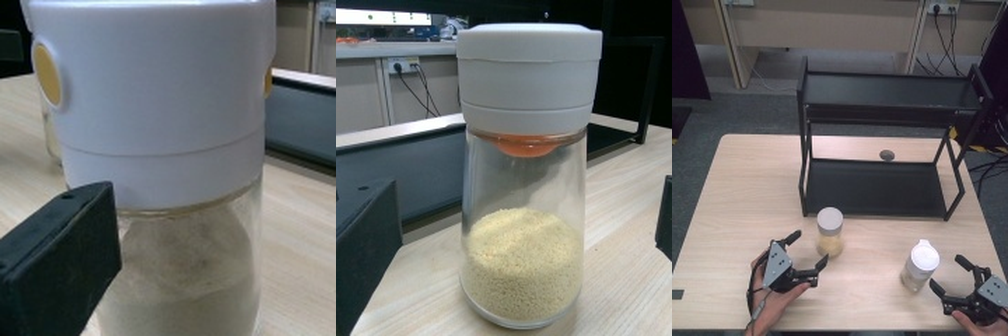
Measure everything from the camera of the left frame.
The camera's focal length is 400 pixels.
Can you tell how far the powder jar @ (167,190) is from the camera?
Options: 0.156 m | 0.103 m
0.103 m
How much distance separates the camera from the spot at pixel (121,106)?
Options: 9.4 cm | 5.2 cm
9.4 cm
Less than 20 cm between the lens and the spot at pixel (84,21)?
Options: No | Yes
Yes
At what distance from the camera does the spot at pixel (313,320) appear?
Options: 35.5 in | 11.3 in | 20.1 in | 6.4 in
6.4 in
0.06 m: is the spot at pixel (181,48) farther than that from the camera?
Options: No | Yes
Yes
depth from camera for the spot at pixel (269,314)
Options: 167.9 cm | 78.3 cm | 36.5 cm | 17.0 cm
17.0 cm
